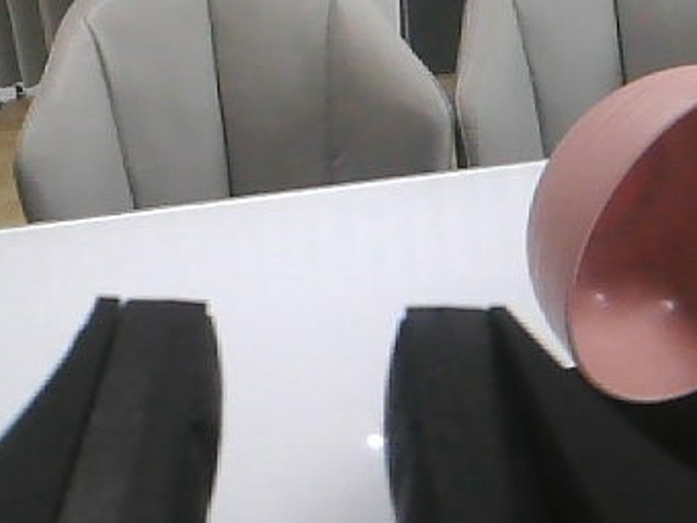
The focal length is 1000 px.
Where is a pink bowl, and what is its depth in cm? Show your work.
Location: (677, 243)
Edge pixels: (684, 66), (684, 392)
Size in pixels = 392 - 66 = 326 px
Actual size: about 12.4 cm
Distance from the camera = focal length * actual size / size in pixels = 1000 * 12.4 / 326 = 38.0 cm
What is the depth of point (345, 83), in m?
1.174
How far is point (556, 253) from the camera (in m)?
0.343
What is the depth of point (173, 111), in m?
1.192
